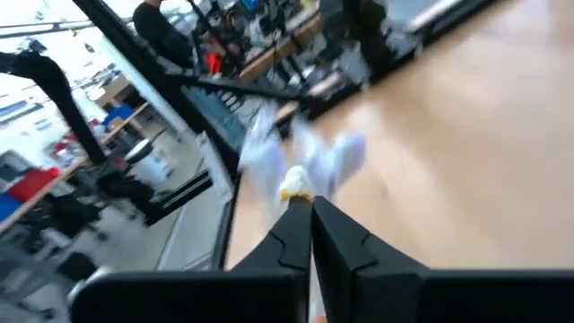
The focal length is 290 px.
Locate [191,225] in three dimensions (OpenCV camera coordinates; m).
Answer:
(-0.846, 0.596, 2.608)

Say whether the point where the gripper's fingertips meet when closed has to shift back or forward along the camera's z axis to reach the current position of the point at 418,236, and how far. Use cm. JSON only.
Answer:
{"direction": "forward", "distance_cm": 13.9}

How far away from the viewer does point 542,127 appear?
252mm

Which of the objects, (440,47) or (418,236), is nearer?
(418,236)

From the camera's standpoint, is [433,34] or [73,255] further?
[73,255]

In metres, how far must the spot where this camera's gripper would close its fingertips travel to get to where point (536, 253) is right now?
0.176

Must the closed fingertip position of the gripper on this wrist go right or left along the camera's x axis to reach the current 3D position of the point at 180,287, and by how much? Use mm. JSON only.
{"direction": "left", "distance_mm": 23}

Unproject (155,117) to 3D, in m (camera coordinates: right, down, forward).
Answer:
(-2.414, -0.781, 5.382)

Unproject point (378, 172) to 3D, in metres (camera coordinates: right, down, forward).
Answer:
(0.109, 0.016, 0.339)

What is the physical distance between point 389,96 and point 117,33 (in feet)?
1.527

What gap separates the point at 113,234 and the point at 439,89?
421.9cm

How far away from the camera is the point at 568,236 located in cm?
18.3

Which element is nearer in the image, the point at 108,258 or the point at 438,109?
the point at 438,109

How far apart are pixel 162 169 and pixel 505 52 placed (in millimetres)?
4343

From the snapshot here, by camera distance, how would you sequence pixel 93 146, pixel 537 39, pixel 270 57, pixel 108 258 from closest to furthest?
pixel 537 39 → pixel 93 146 → pixel 270 57 → pixel 108 258

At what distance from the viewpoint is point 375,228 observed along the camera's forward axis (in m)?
0.283

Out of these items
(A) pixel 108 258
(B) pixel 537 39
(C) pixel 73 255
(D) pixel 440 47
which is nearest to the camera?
(B) pixel 537 39

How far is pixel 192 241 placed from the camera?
237.7cm

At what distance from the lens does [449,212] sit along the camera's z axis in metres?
0.246

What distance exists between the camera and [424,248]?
235 millimetres

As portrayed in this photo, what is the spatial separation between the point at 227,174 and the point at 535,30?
0.514 metres

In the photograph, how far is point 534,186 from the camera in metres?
0.219

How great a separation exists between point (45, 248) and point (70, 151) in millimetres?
1366

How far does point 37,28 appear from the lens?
3.346 metres

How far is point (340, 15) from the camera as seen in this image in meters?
0.491

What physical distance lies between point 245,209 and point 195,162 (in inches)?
139.33

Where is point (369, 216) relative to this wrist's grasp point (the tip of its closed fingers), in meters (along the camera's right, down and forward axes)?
(0.075, 0.041, 0.190)
